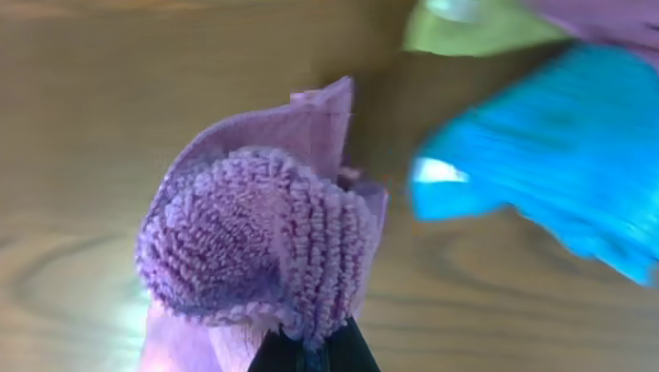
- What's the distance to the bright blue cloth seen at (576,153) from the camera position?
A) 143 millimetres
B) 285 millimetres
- B
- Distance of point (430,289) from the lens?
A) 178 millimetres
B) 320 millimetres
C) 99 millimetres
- B
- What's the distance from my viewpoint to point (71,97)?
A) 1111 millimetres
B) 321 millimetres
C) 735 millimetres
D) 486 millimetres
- B
